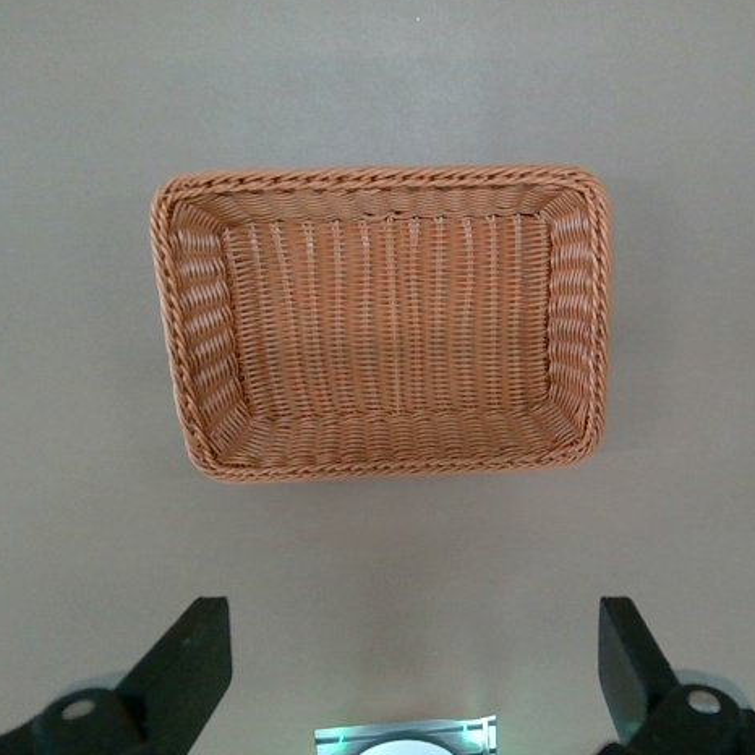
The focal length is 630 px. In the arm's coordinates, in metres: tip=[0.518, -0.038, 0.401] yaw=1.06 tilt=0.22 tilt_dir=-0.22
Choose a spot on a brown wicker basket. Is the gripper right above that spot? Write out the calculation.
Brown wicker basket: at (373, 321)
Spot straight below the gripper: (413, 311)
Gap right in the image ≈ -0.035 m
Gap up in the image ≈ -0.007 m
Image right, in the arm's axes = (cos(yaw), sin(yaw)) = (cos(1.06), sin(1.06)) = (0.489, 0.872)
Image up, in the arm's axes = (-sin(yaw), cos(yaw)) = (-0.872, 0.489)
Move = gap right × image right + gap up × image up = -0.035 × (0.489, 0.872) + (-0.007) × (-0.872, 0.489) = (-0.011, -0.034) m
Target = tip + move = (0.518, -0.038) + (-0.011, -0.034) = (0.507, -0.072) m
Distance to move = √((-0.011)² + (-0.034)²) = 0.036 m
Lined up (within 0.02 m)? 0.036 ≥ 0.02, so no
